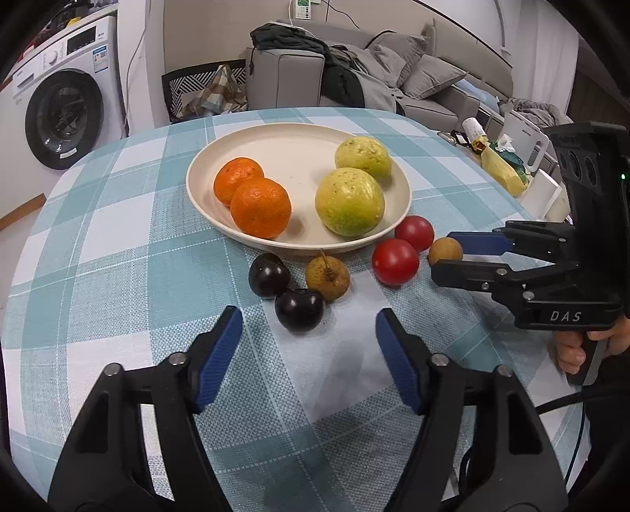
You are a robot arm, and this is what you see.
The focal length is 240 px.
the brown stemmed fruit seen at (327, 277)/the teal-and-white check cloth seen at (117, 221) closer to camera = brown stemmed fruit
the grey sofa seen at (283, 80) depth value (meters) = 0.909
less depth (the small brown fruit seen at (444, 250) vs the chair seen at (204, 90)) = small brown fruit
the cream oval plate seen at (299, 150) distance from viewpoint (meters) = 0.315
